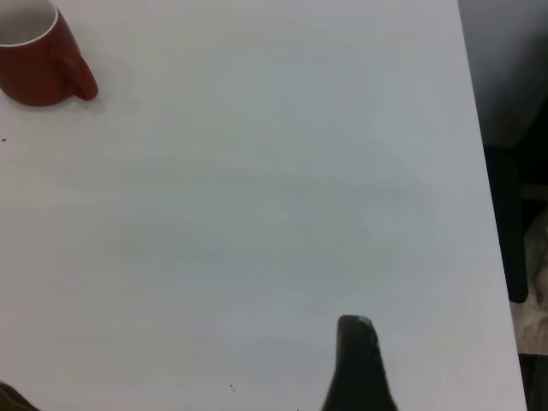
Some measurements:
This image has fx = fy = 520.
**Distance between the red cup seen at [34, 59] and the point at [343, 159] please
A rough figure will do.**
13 in

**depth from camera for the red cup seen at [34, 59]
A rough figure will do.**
20 in

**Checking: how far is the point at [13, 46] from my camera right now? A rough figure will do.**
19 in

